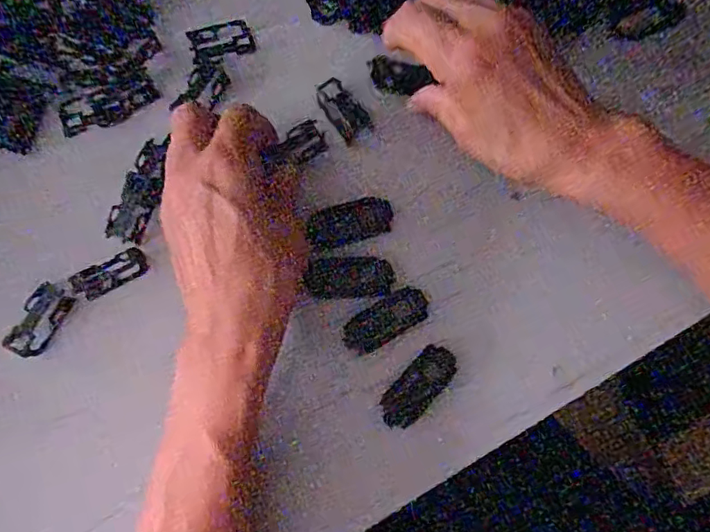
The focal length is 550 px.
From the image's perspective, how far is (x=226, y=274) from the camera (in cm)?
25.5

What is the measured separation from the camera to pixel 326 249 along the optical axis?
12.36 inches

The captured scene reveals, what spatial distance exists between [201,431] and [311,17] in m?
0.27

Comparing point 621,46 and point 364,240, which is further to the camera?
point 621,46

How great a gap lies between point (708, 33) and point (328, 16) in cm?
24.9

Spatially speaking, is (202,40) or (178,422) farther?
(202,40)

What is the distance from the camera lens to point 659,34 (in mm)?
368

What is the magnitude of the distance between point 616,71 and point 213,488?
0.35m

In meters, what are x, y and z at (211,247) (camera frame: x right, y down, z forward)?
(-0.067, -0.009, 0.257)

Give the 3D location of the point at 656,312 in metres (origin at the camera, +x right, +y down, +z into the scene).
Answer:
(0.181, 0.028, 0.328)

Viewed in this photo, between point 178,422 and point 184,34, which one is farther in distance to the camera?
point 184,34

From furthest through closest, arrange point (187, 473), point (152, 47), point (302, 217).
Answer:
1. point (152, 47)
2. point (302, 217)
3. point (187, 473)

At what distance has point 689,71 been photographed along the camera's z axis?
36.2 cm

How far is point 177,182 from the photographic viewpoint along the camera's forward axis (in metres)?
0.26

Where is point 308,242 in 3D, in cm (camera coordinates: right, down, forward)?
(-2.7, -1.3, 31.1)

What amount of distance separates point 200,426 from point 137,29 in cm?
24.9

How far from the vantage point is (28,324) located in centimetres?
30.2

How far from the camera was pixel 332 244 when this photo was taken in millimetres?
315

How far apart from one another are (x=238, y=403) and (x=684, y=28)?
36.8cm

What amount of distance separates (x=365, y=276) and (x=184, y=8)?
20.7 cm

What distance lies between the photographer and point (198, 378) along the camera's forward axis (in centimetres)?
25.3

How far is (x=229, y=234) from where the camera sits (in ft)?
0.83

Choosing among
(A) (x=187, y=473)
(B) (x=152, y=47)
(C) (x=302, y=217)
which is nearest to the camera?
(A) (x=187, y=473)
